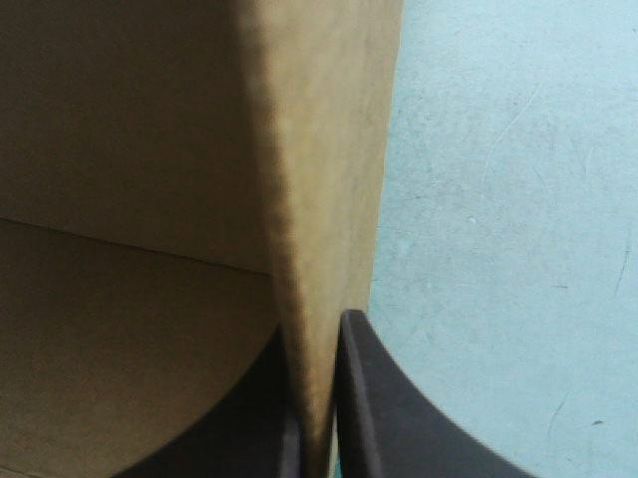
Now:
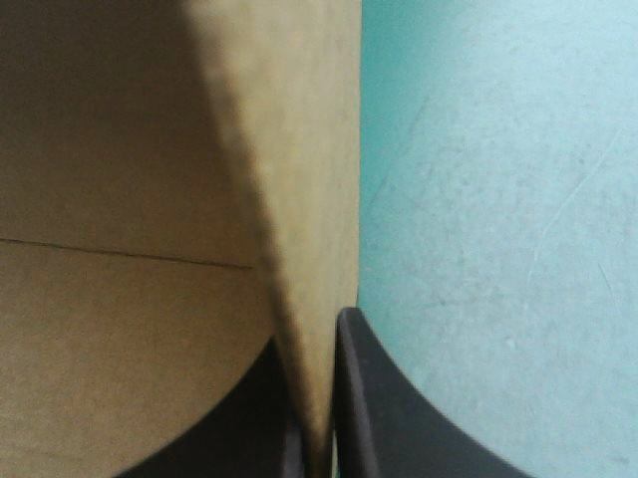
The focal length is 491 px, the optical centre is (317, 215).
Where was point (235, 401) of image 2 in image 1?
on the gripper
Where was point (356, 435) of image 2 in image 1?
on the gripper
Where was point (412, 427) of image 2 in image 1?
on the gripper
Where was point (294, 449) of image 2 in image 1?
on the gripper
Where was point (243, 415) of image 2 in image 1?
on the gripper
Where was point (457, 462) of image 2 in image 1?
on the gripper
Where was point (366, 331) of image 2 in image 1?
on the gripper
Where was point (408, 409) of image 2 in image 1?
on the gripper
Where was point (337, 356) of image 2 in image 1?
on the gripper
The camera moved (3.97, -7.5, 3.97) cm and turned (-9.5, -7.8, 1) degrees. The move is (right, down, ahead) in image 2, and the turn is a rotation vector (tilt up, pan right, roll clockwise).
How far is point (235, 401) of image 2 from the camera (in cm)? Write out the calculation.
In image 1: it moves with the camera, so can't triangulate
Depth ≈ 7.9 cm
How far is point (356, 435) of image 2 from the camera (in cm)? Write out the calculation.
In image 1: it moves with the camera, so can't triangulate
Depth ≈ 7.1 cm
